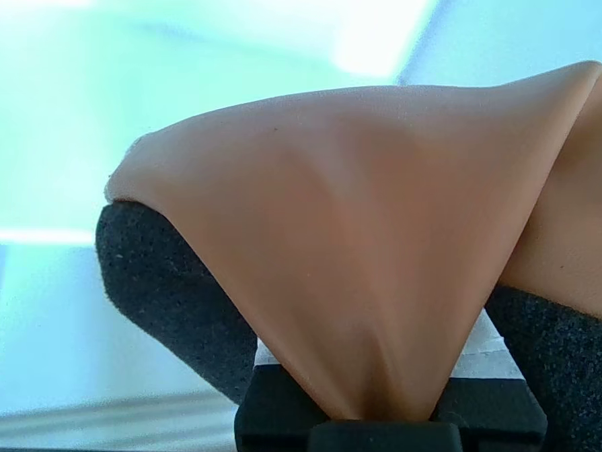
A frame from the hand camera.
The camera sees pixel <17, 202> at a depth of 0.502 metres.
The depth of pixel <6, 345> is 0.821 metres.
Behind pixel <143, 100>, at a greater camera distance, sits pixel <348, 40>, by 0.164 metres.
